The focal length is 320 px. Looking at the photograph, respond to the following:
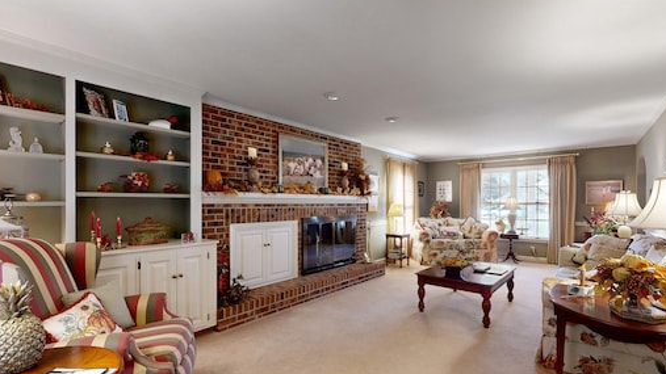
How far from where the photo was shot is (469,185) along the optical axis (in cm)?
724

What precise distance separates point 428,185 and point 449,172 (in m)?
0.61

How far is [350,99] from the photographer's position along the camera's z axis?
3.41m

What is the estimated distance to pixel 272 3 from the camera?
1817 mm

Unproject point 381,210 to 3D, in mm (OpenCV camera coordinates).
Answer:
(996, 490, 6453)

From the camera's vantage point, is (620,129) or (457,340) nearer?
(457,340)

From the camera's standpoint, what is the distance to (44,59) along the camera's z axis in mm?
2404

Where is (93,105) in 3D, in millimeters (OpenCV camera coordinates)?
(-1899, -641, 2702)

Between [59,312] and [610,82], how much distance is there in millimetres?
4359

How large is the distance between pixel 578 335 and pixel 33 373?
300cm

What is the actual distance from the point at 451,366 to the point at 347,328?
1.06 metres

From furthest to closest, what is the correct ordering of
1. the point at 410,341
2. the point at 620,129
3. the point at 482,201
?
the point at 482,201, the point at 620,129, the point at 410,341

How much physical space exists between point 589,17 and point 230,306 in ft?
11.8

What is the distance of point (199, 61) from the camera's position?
2578 mm

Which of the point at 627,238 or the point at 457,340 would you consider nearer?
the point at 457,340

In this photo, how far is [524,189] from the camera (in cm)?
675

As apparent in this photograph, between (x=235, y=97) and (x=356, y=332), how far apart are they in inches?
104

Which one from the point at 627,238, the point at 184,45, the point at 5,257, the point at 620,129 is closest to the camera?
the point at 5,257

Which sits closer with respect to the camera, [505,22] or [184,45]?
[505,22]

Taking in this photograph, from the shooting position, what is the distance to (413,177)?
7.37 m

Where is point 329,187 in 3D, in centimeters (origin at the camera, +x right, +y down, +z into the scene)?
(-5, 1, 504)

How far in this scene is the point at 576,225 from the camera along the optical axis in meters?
6.07

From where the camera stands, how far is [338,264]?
4.97 meters
